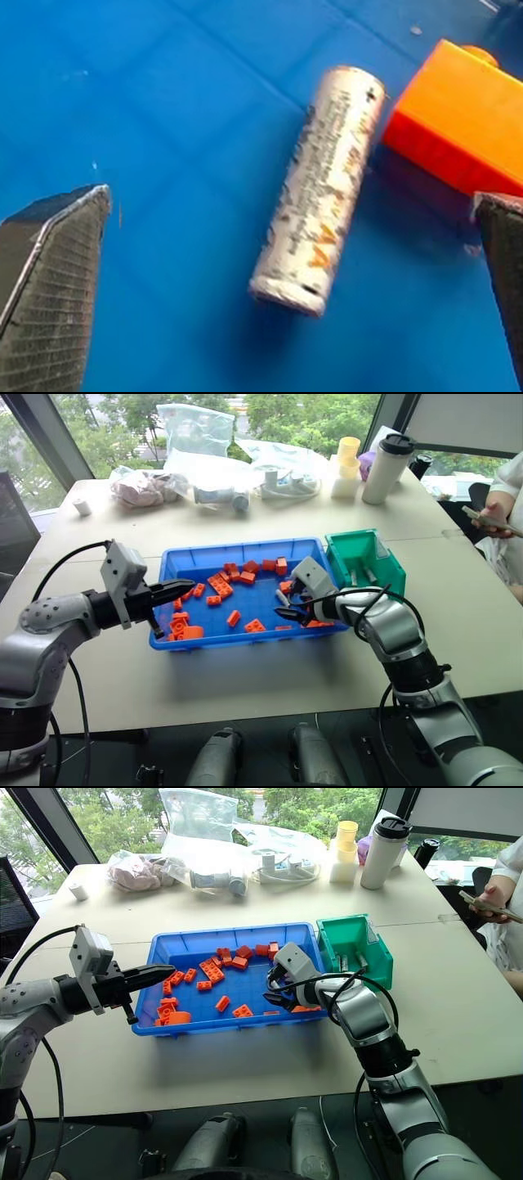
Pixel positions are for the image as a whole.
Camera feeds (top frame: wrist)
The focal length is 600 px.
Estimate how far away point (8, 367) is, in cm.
6.4
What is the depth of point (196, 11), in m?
0.147
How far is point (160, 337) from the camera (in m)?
0.116
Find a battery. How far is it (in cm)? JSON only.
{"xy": [320, 189], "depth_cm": 10.7}
